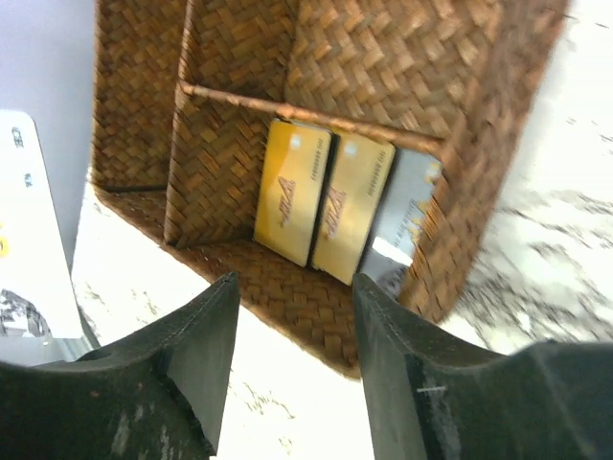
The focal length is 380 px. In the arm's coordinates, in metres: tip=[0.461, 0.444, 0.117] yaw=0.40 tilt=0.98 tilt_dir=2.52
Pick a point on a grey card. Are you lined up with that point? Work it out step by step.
Grey card: pixel (402, 216)
Where the gripper would land if lowered vertically: (389, 256)
Gap right in the image ≈ 0.009 m
Gap up in the image ≈ 0.023 m
Image right, in the arm's axes = (cos(yaw), sin(yaw)) = (cos(0.40), sin(0.40)) = (0.921, 0.389)
Image up, in the arm's axes = (-sin(yaw), cos(yaw)) = (-0.389, 0.921)
Move = gap right × image right + gap up × image up = 0.009 × (0.921, 0.389) + 0.023 × (-0.389, 0.921) = (-0.001, 0.025) m
New position = tip + move = (0.461, 0.444) + (-0.001, 0.025) = (0.460, 0.469) m
Length of the move = √((-0.001)² + 0.025²) = 0.025 m
Lined up (within 0.02 m)? 0.025 ≥ 0.02, so no
